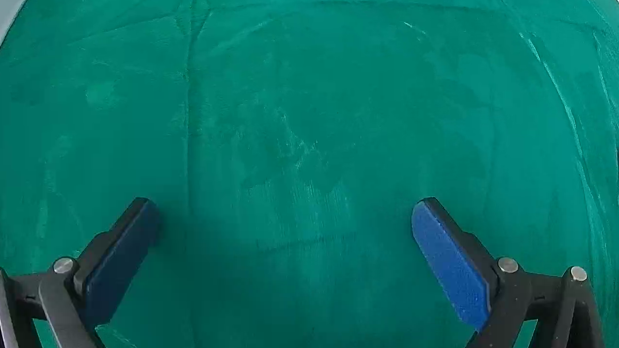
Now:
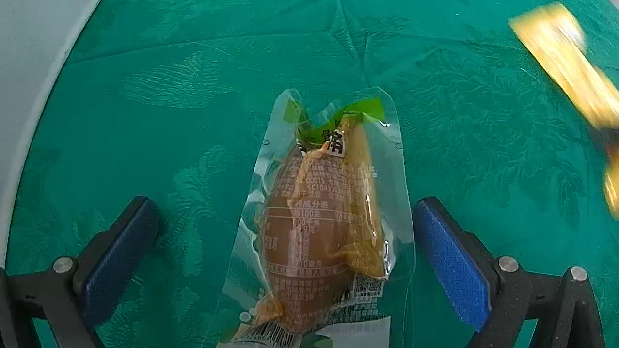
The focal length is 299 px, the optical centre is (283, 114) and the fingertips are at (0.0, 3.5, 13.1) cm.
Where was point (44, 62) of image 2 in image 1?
out of view
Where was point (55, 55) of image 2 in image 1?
out of view
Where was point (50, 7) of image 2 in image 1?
out of view
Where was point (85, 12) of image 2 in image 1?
[3, 27]
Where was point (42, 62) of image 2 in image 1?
out of view
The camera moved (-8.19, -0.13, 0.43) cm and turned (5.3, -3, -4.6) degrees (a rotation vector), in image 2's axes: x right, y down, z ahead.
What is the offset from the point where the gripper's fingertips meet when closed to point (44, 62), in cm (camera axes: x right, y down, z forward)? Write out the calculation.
Match in image 1: out of view, so can't triangulate
Estimated depth: about 14.2 cm
Right of the camera: about -15.1 cm
Down from the camera: about -3.3 cm
From the fingertips = (right, down, depth) - fingertips = (-15.1, -3.3, 14.2) - (0.0, 3.5, 13.1) = (-15.1, -6.8, 1.1) cm
Between the fingers? no
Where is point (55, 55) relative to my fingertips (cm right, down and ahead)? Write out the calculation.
Match in image 1: out of view, so can't triangulate
Estimated depth: about 15.4 cm
Right of the camera: about -15.2 cm
Down from the camera: about -4.0 cm
From the fingertips = (right, down, depth) - fingertips = (-15.2, -4.0, 15.4) - (0.0, 3.5, 13.1) = (-15.2, -7.5, 2.3) cm
Between the fingers? no
